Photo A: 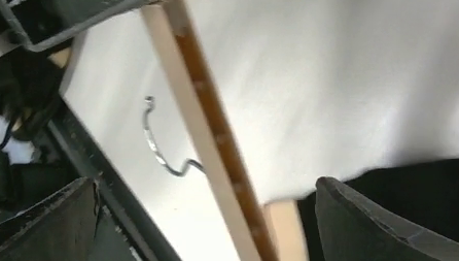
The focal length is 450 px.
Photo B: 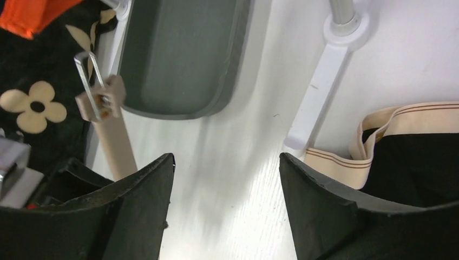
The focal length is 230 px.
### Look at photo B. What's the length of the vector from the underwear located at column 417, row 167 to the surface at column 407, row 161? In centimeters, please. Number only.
1.1

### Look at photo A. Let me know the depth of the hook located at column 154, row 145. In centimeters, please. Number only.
45.3

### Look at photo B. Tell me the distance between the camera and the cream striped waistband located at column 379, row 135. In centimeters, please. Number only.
26.4

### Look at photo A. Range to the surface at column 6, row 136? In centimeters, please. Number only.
63.1

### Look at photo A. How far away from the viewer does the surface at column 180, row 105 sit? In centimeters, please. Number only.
19.8

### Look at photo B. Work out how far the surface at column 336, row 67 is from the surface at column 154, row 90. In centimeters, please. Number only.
34.9

